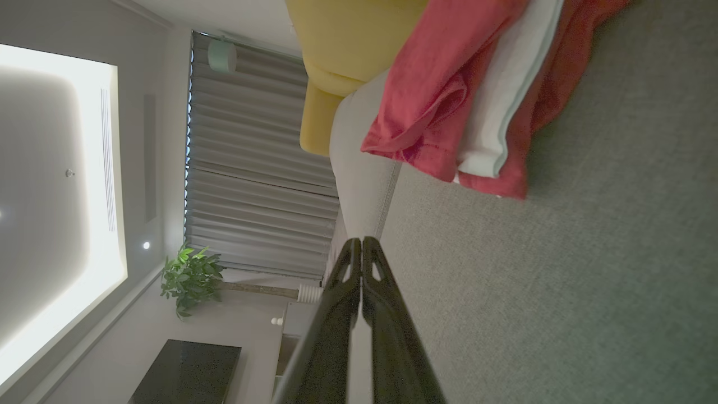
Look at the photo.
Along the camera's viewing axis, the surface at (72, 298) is 2380 mm out.
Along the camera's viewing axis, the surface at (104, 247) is 2676 mm out.
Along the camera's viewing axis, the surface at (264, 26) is 2090 mm out.
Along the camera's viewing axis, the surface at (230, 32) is 2632 mm out.
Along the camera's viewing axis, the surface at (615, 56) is 120 mm out.
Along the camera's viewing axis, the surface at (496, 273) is 167 mm out.
